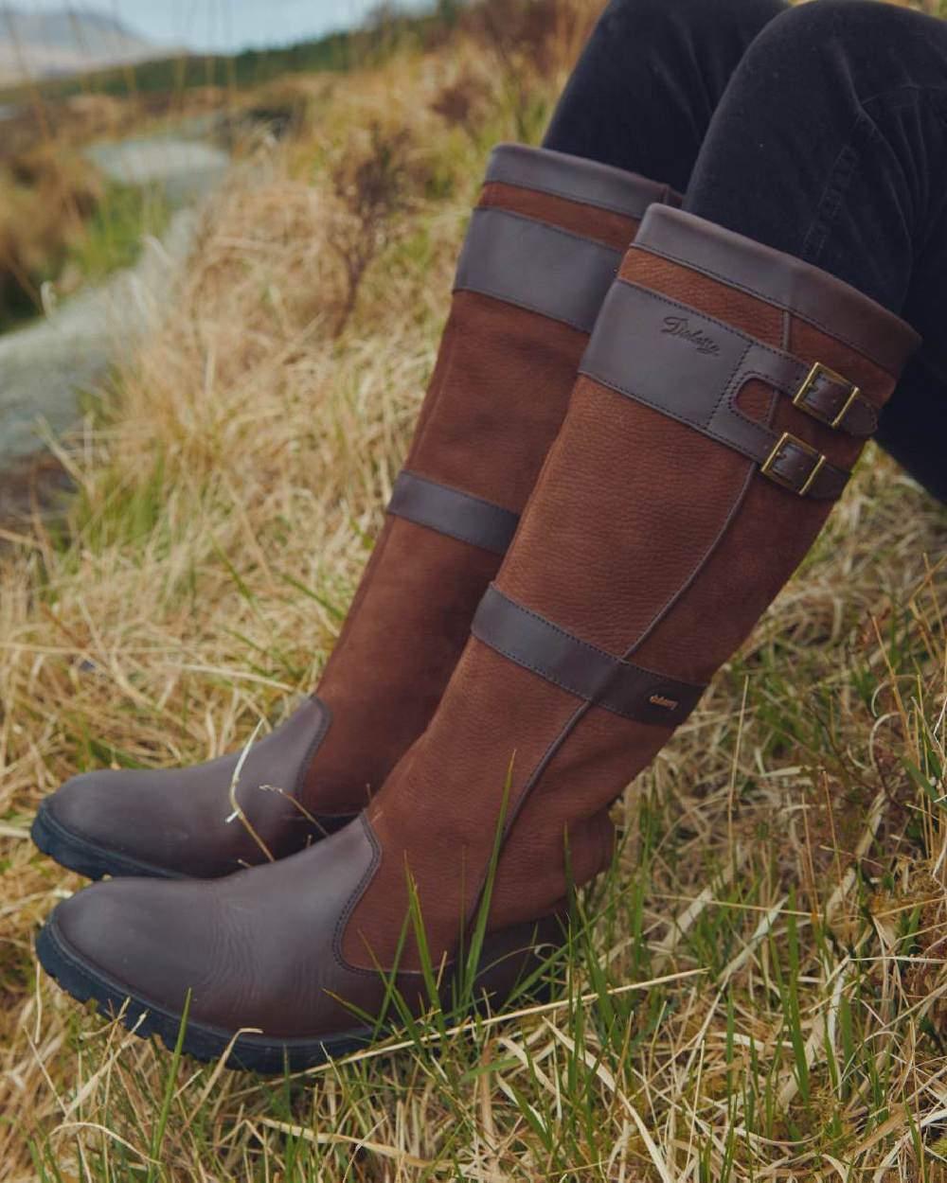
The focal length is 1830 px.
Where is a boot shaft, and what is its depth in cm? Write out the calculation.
Pixel: (635, 564)
Opposite edges: (364, 955), (801, 269)
Size in pixels = sqrt((801 - 364)^2 + (955 - 269)^2) = 813 px
Physical size ≈ 42.8 cm
Depth = focal length * physical size / size in pixels = 1830 * 42.8 / 813 = 96.3 cm
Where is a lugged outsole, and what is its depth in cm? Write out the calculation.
Pixel: (195, 1031)
Opposite edges: (37, 955), (359, 1050)
Size in pixels = sqrt((359 - 37)^2 + (1050 - 955)^2) = 336 px
Physical size ≈ 18.6 cm
Depth = focal length * physical size / size in pixels = 1830 * 18.6 / 336 = 101.3 cm
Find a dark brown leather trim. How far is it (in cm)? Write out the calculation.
Pixel: (780, 284)
Opposite edges: (645, 218), (915, 348)
Size in pixels = sqrt((915 - 645)^2 + (348 - 218)^2) = 300 px
Physical size ≈ 15.0 cm
Depth = focal length * physical size / size in pixels = 1830 * 15.0 / 300 = 91.5 cm
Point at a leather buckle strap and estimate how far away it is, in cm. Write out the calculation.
Pixel: (711, 381)
Opposite edges: (600, 315), (848, 473)
Size in pixels = sqrt((848 - 600)^2 + (473 - 315)^2) = 294 px
Physical size ≈ 14.9 cm
Depth = focal length * physical size / size in pixels = 1830 * 14.9 / 294 = 92.7 cm
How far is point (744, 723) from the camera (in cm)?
126.0
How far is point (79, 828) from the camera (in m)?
1.126
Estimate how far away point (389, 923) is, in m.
1.024
